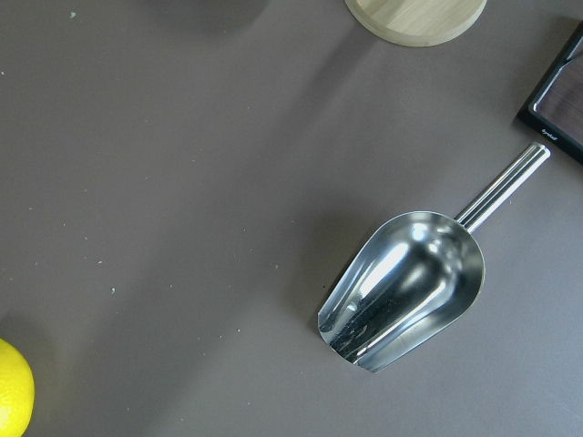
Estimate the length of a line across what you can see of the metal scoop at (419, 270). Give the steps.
Real span: about 23.8 cm
Endpoints: (338, 352), (544, 146)
Span in pixels = sqrt((544 - 338)^2 + (352 - 146)^2) = 291 px
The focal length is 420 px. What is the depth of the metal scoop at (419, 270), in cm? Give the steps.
Depth = focal length * real span / span in pixels = 420 * 23.8 / 291 = 34.4 cm
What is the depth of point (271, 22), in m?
0.399
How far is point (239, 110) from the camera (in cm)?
38.7
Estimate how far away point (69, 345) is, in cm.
35.5
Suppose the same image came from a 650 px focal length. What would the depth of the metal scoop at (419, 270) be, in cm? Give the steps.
Depth = focal length * real span / span in pixels = 650 * 23.8 / 291 = 53.2 cm
